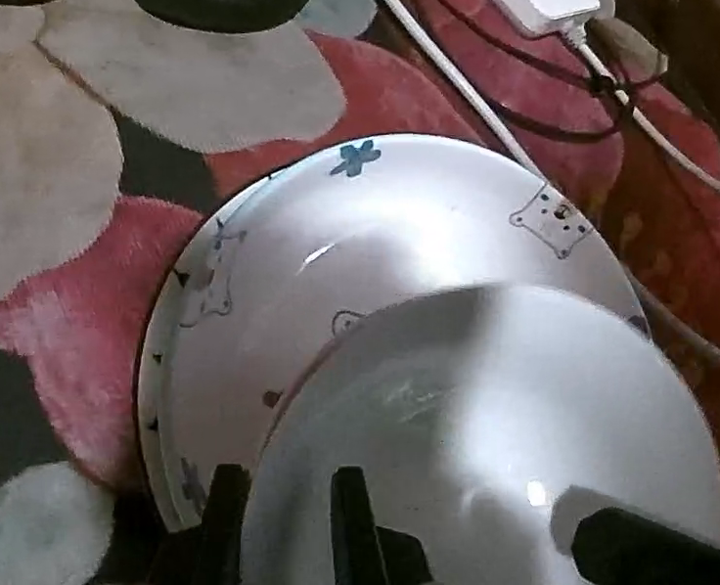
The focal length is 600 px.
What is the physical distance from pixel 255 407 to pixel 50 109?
153 mm

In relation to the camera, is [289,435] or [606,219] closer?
[289,435]

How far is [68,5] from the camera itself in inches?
9.43

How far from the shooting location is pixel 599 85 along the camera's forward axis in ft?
1.199

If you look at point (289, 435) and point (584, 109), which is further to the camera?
point (584, 109)

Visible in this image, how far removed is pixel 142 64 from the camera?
24.4 cm

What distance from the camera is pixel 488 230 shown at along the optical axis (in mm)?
234

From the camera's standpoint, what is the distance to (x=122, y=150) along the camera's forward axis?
8.96 inches

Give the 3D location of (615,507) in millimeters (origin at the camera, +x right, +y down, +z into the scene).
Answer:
(62, 49, 128)

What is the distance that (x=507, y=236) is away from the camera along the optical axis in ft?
0.774

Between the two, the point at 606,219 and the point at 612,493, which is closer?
the point at 612,493

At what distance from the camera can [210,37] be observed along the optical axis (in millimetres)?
263

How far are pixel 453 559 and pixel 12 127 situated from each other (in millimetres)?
226

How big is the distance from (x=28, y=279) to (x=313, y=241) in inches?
4.16

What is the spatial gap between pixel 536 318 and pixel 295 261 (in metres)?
0.093

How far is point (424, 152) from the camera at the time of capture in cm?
20.9

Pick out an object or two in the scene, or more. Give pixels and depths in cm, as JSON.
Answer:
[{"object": "patterned plate", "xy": [402, 249], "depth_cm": 22.1}, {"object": "plain white bowl", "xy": [500, 465], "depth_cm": 14.6}]

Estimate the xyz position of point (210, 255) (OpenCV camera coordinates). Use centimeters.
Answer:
(-4.4, -1.1, 17.5)
